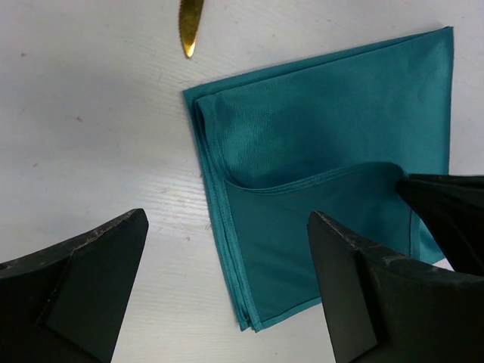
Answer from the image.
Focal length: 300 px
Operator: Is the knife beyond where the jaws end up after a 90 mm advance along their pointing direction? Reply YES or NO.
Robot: YES
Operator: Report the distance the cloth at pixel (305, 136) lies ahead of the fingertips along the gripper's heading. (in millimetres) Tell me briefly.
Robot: Something like 112 mm.
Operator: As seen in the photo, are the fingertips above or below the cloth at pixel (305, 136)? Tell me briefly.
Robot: In the photo, the fingertips are below the cloth at pixel (305, 136).
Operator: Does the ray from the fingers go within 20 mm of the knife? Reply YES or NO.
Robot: NO
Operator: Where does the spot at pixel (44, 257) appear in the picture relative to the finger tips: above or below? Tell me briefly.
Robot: In the picture, the spot at pixel (44, 257) is below the finger tips.
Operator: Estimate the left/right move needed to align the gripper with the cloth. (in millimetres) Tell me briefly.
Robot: Probably 64 mm right.
